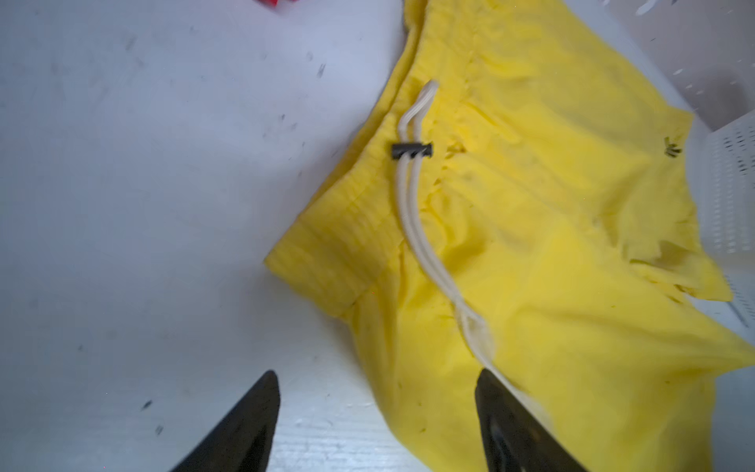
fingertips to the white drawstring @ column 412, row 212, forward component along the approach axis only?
Around 71 mm to go.
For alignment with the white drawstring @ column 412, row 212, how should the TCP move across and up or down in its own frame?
It's 21 mm to the right and 31 mm up in the gripper's frame.
